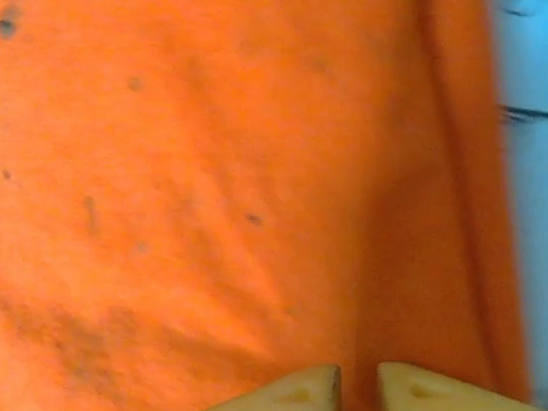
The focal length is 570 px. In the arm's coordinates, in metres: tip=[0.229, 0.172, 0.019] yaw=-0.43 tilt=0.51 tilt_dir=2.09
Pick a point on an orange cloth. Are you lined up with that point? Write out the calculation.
Orange cloth: pixel (191, 137)
Going straight down, the gripper lands at: (360, 389)
Offset right in the picture ≈ -0.031 m
Offset up in the picture ≈ 0.041 m
Picture right, in the arm's axes = (cos(yaw), sin(yaw)) = (cos(-0.43), sin(-0.43)) = (0.909, -0.417)
Picture up, in the arm's axes = (-sin(yaw), cos(yaw)) = (0.417, 0.909)
Move = offset right * picture right + offset up * picture up = -0.031 * (0.909, -0.417) + 0.041 * (0.417, 0.909) = (-0.011, 0.050) m
New position = tip + move = (0.229, 0.172) + (-0.011, 0.050) = (0.218, 0.222) m
Distance to move = sqrt((-0.011)^2 + 0.050^2) = 0.051 m
Lined up (within 0.02 m)? 0.051 >= 0.02, so no
